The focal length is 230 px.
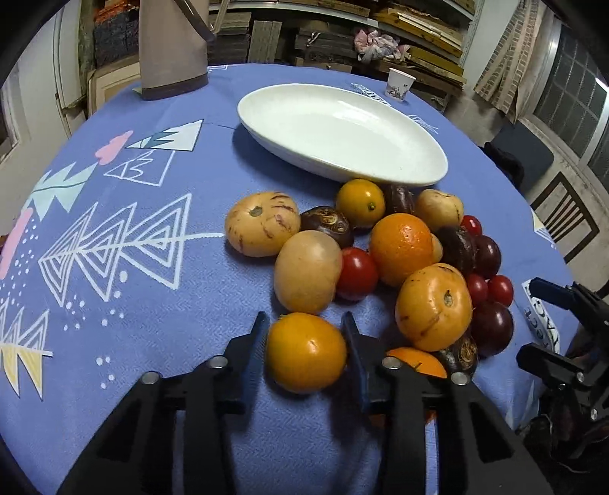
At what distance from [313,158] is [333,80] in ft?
1.638

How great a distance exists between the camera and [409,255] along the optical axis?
0.403 feet

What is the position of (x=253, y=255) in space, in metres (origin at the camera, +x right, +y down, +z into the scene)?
(-0.030, -0.002, 0.135)

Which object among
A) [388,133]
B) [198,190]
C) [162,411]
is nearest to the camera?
[162,411]

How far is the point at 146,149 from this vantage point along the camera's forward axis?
20.8 centimetres

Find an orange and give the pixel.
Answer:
(402,249)

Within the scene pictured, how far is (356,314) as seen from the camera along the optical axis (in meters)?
0.138

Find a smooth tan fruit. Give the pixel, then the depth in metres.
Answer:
[308, 277], 0.108 metres

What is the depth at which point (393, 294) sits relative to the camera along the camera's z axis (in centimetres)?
14.9

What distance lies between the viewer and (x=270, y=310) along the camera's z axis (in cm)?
13.1

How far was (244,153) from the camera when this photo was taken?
0.710 ft

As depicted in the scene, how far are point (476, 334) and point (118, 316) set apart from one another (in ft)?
0.762

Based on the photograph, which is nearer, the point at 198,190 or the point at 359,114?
the point at 198,190

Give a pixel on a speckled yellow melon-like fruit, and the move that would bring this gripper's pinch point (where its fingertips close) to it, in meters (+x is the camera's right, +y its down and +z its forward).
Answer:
(262, 224), offset (-0.023, -0.054, -0.004)

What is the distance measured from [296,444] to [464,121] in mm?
1994

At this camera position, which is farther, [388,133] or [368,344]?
[388,133]

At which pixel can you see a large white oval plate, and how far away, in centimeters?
(343,130), 27.1 centimeters

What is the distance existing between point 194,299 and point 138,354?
50mm

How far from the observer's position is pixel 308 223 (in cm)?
14.6

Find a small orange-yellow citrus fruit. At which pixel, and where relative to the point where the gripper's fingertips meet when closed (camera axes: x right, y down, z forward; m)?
(305, 352), offset (0.000, 0.004, -0.039)

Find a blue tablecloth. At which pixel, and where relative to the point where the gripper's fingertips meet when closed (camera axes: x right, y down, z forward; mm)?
(160,343), offset (-82, 12, -23)

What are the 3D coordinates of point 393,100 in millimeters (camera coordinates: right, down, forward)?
(224, -404, 464)

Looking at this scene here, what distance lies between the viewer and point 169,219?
0.156m
